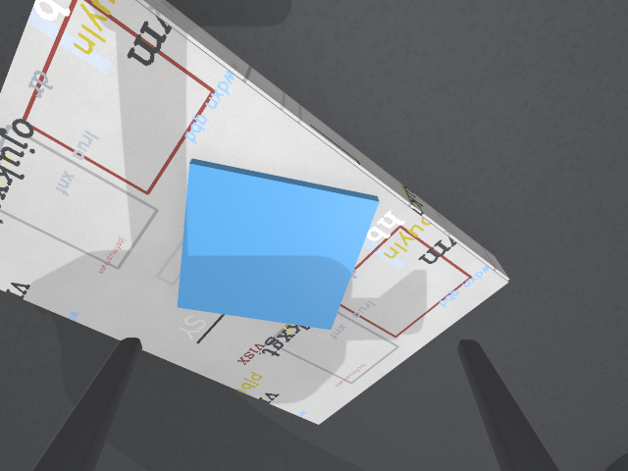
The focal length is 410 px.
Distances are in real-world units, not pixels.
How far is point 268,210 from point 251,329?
61mm

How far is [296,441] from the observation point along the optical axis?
0.25m

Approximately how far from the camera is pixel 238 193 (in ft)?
0.44

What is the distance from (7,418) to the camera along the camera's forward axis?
0.23 m

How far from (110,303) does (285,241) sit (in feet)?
0.25

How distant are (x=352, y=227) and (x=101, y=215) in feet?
0.28

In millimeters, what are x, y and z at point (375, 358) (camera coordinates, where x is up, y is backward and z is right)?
(-56, -187, 28)

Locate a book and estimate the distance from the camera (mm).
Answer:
(122, 204), 138 mm

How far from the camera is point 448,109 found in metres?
0.14

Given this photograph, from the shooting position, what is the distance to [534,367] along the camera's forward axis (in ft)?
0.72

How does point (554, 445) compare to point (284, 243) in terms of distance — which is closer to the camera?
point (284, 243)

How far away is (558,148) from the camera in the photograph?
5.92 inches

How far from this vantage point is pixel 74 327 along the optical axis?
19.1 centimetres

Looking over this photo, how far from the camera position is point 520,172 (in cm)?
15.5

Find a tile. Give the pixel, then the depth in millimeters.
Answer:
(269, 244), 145 millimeters

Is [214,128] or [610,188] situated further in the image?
[610,188]

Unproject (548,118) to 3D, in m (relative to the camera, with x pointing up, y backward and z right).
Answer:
(0.041, -0.144, 0.081)

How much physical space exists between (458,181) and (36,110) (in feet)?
0.46

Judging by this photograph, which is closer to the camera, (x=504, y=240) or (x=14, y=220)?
(x=14, y=220)
